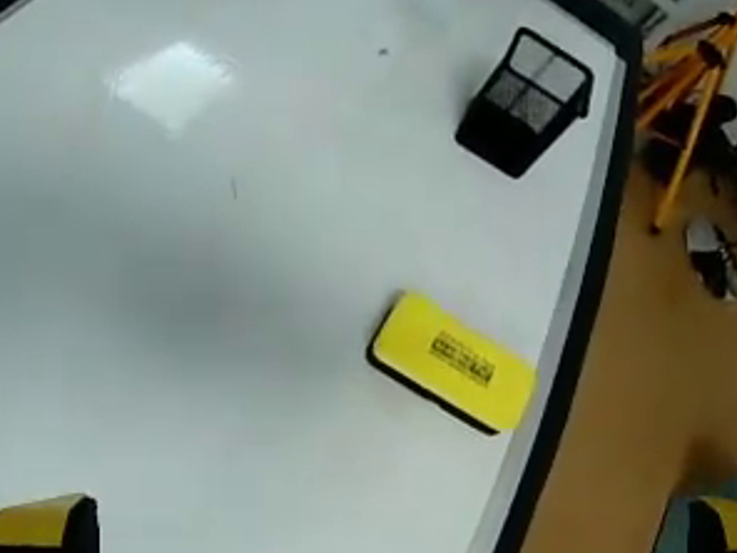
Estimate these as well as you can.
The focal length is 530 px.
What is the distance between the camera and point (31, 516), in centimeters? 7.5
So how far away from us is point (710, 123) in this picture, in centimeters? 167.8
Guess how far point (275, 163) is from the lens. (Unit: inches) 15.1
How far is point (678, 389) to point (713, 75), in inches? 42.7
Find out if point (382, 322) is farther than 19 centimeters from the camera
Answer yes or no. Yes
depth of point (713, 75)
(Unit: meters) 1.438
